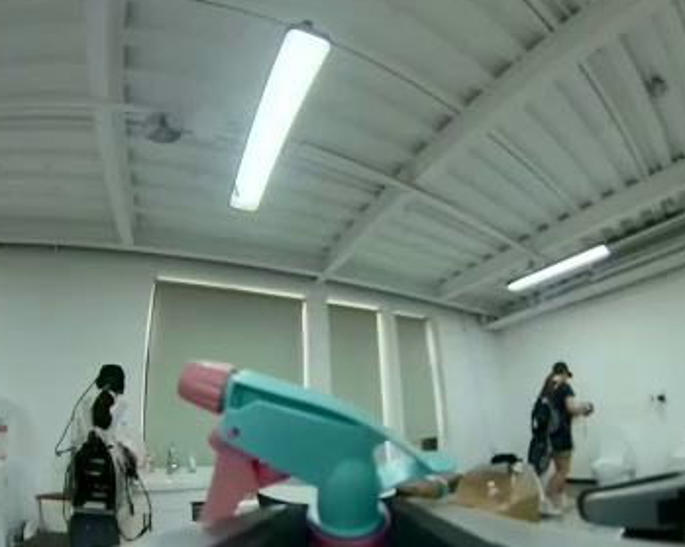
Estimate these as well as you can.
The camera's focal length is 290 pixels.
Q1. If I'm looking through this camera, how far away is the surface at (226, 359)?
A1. 250 centimeters

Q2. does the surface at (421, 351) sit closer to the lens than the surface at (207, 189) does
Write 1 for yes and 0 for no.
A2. 0

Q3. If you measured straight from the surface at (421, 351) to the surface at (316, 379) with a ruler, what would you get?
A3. 158 centimeters

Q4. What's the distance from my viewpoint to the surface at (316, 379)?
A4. 275 centimeters

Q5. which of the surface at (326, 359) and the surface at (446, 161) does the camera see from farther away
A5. the surface at (326, 359)

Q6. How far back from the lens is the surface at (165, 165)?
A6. 189 centimeters

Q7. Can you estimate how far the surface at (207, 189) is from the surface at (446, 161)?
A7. 166 centimeters

